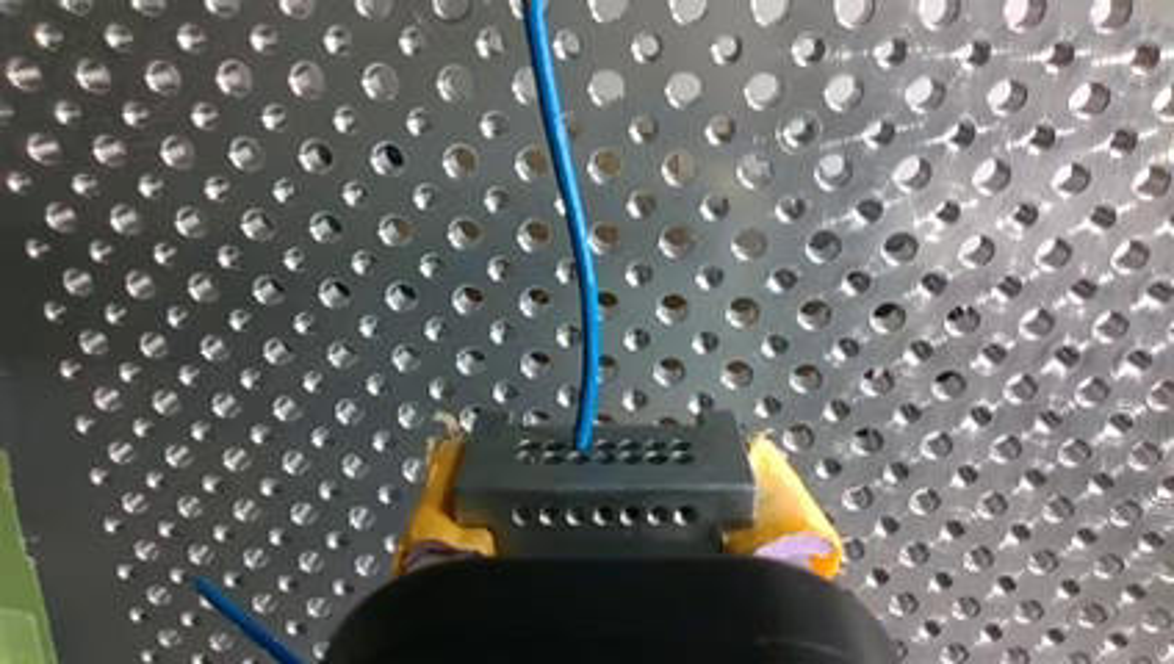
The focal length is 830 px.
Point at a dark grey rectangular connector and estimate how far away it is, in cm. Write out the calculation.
Position in the image: (640, 496)
Endpoints: (458, 484), (751, 484)
Size in the image = 751 − 458 = 293 px
True size ≈ 4.1 cm
Depth = focal length × true size ÷ size in the image = 830 × 4.1 ÷ 293 = 11.6 cm
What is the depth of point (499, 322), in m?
0.25
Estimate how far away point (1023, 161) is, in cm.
21.6
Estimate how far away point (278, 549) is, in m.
0.29
